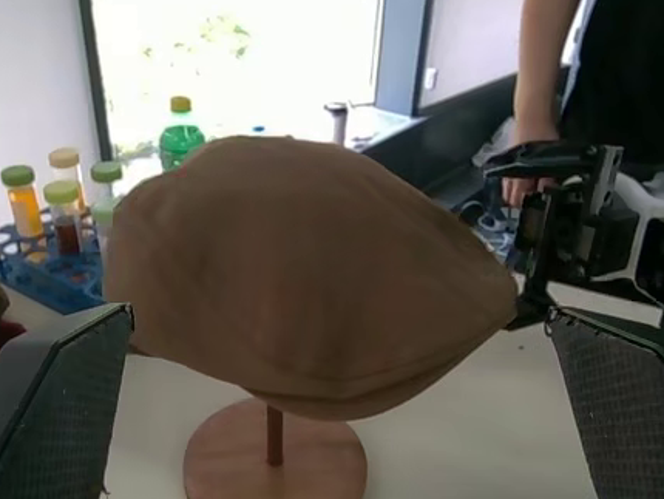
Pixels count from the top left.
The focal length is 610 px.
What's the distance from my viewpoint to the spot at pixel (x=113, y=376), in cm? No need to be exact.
roughly 9 cm
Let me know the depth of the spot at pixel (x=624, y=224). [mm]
roughly 357 mm
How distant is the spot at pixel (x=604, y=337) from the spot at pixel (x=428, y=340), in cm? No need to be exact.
roughly 21 cm
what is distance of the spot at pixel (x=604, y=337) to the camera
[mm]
roughly 89 mm
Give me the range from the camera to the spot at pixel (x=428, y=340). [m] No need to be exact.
roughly 0.30 m
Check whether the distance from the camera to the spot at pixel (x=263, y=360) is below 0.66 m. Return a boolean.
true
